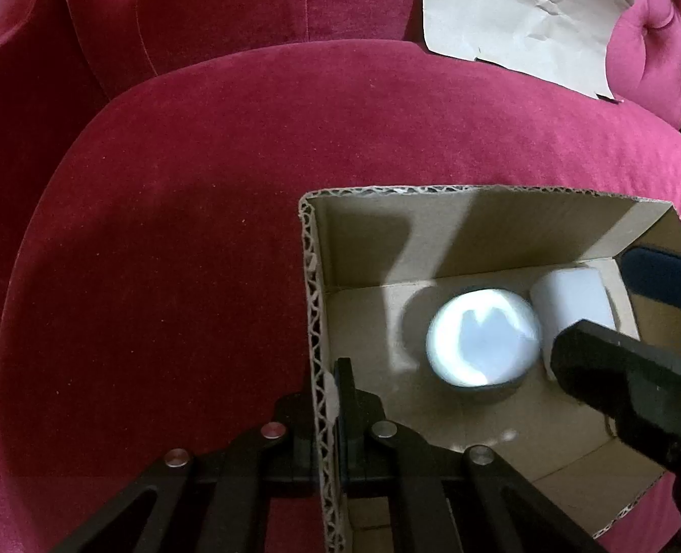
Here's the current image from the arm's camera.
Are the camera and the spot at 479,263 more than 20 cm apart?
No.
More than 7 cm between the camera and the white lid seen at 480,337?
Yes.
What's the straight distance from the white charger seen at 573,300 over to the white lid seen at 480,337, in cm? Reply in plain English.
The 3D distance between the white charger seen at 573,300 and the white lid seen at 480,337 comes to 4.9 cm.
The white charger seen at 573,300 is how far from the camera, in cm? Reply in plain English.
The camera sees the white charger seen at 573,300 at a depth of 11.3 cm.
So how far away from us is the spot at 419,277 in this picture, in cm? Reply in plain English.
The picture puts the spot at 419,277 at a depth of 13.9 cm.
